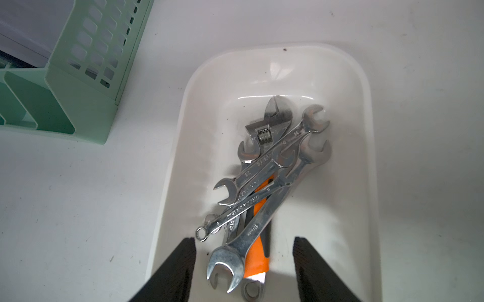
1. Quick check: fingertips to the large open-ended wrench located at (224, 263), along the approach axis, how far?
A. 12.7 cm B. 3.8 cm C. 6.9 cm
B.
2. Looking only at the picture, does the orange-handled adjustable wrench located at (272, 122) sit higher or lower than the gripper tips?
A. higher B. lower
A.
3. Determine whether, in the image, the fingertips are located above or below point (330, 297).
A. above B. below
A.
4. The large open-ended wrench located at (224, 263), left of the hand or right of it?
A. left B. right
A.
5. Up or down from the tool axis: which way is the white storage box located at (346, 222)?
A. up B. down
B.
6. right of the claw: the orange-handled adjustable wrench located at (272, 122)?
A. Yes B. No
A.
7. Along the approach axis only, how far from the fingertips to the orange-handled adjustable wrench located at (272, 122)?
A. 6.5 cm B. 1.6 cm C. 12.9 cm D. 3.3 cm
C.
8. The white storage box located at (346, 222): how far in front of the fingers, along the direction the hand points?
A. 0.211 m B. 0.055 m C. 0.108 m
B.
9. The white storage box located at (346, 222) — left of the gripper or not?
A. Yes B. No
B.
